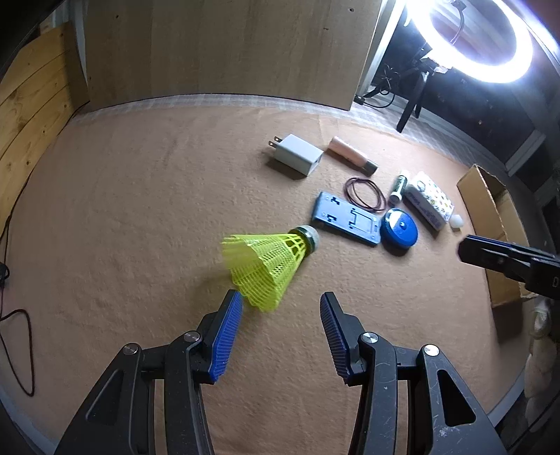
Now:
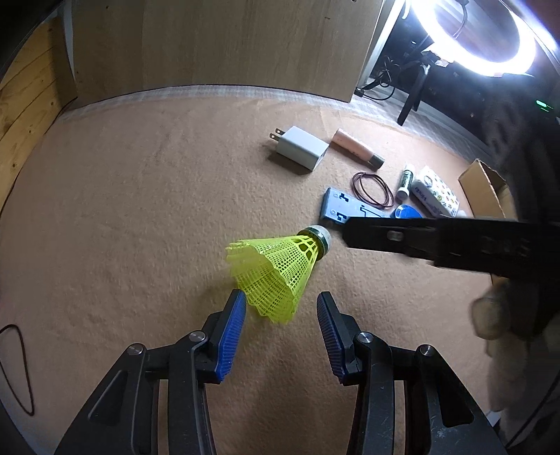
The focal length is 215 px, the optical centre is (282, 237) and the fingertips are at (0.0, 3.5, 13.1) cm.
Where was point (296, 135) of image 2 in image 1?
[292, 143]
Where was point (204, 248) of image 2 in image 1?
[204, 243]
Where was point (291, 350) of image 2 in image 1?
[278, 338]
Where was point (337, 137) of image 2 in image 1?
[333, 144]
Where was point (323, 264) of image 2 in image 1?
[312, 261]
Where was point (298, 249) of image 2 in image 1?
[284, 244]
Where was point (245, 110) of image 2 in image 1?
[247, 119]
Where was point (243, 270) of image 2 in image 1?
[237, 264]
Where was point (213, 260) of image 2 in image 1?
[211, 255]
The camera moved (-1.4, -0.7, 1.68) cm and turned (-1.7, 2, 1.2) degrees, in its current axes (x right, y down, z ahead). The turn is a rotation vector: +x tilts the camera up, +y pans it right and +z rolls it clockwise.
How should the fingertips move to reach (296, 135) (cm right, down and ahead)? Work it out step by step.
Match in image 1: (292, 143)
Lens distortion: too large to triangulate
Depth ≈ 21.3 cm
Right of the camera ≈ 1.5 cm
Down from the camera ≈ -11.0 cm
From the fingertips = (right, down, depth) − fingertips = (1.5, -11.0, 21.3) − (0.0, 3.5, 13.1) = (1.5, -14.5, 8.2) cm
Would closing now pinch that exact spot? no
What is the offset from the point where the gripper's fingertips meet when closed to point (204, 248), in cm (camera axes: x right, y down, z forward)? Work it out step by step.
Match in image 1: (204, 243)
Lens distortion: too large to triangulate
Depth ≈ 16.7 cm
Right of the camera ≈ -6.3 cm
Down from the camera ≈ 0.9 cm
From the fingertips = (right, down, depth) − fingertips = (-6.3, 0.9, 16.7) − (0.0, 3.5, 13.1) = (-6.3, -2.6, 3.6) cm
Would closing now pinch that exact spot? no
